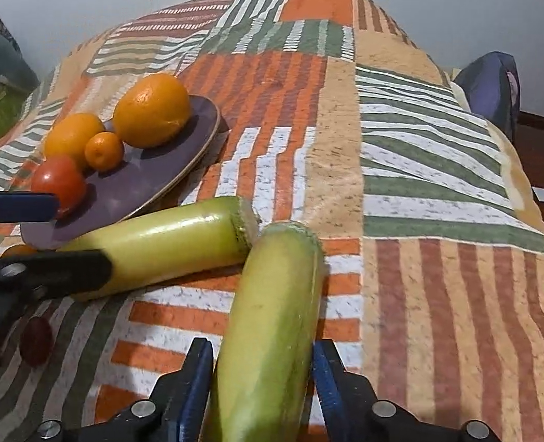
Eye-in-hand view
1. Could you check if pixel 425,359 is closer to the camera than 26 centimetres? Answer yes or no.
Yes
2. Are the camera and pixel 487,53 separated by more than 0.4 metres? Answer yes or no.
Yes
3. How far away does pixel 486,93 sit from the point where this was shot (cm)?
About 97.2 centimetres from the camera.
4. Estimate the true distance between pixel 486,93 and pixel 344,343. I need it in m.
Somewhere around 1.295 metres.
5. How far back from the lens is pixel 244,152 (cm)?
It's 22.5 centimetres away.
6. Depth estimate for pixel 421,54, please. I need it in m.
It's roughly 0.390 metres from the lens.
